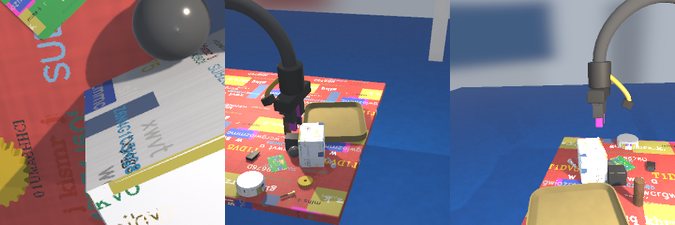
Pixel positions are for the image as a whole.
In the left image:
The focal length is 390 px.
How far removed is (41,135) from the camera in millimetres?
240

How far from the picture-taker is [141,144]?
5.96 inches

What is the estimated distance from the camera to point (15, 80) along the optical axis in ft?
0.733

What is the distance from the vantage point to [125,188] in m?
0.140
